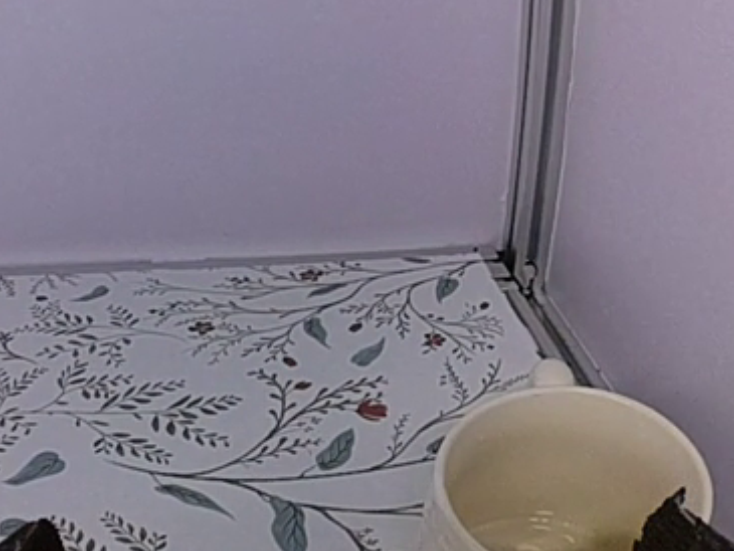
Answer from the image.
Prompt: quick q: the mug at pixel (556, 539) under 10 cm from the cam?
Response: no

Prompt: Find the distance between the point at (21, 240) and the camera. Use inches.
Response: I'd say 19.0 in.

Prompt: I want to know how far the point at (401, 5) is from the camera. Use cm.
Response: Estimated at 44.2 cm.

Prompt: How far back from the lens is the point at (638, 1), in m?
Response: It's roughly 0.355 m from the lens.

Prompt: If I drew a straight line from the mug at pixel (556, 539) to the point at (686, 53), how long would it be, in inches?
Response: Around 9.7 in.

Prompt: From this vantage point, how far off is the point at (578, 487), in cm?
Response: About 25.1 cm.

